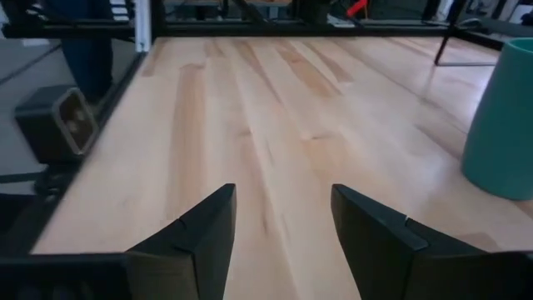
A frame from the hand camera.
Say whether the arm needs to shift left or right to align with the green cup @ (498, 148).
right

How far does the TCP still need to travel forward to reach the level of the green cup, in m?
0.081

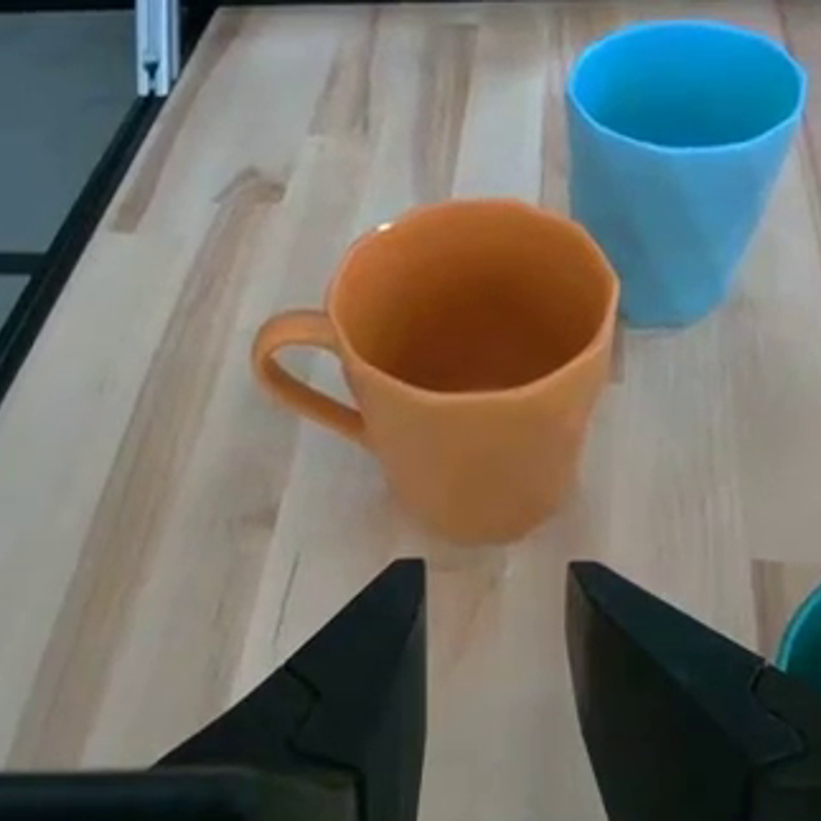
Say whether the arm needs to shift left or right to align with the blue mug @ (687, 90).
right

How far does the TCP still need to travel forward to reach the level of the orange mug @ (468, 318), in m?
0.197

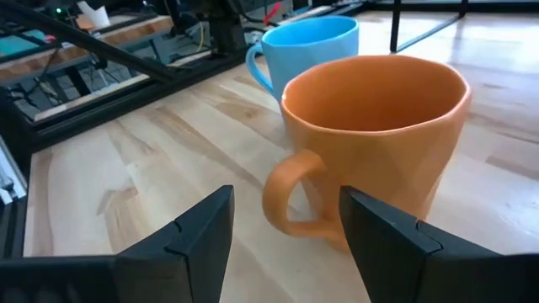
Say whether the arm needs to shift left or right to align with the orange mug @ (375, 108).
right

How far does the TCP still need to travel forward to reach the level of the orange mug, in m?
0.077

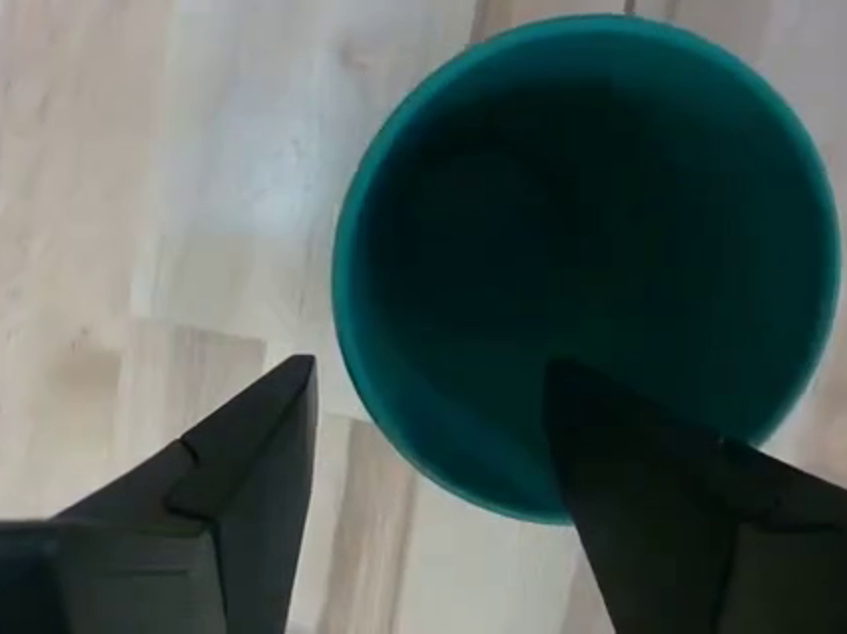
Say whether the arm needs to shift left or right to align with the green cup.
right

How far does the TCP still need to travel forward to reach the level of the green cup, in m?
0.087

